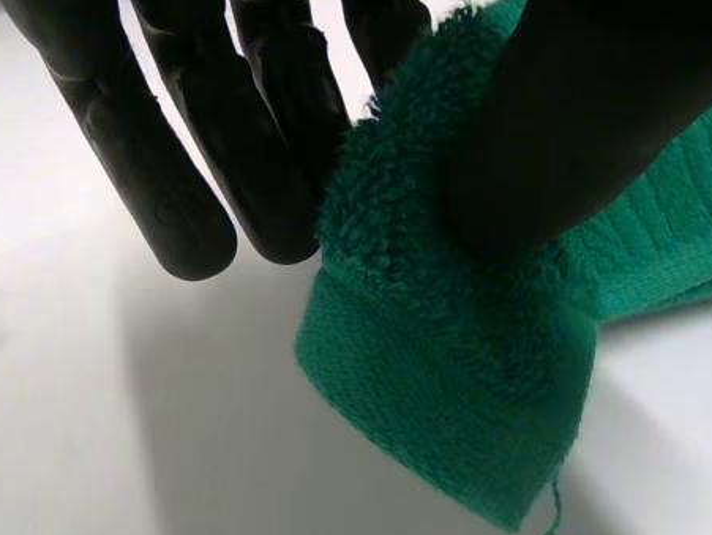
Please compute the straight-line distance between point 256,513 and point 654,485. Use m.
0.117
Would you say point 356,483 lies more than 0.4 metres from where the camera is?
Nope.
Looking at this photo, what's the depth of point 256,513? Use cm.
18.6
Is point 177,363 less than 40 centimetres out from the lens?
Yep.
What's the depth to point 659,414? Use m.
0.189
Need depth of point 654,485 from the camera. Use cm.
17.6
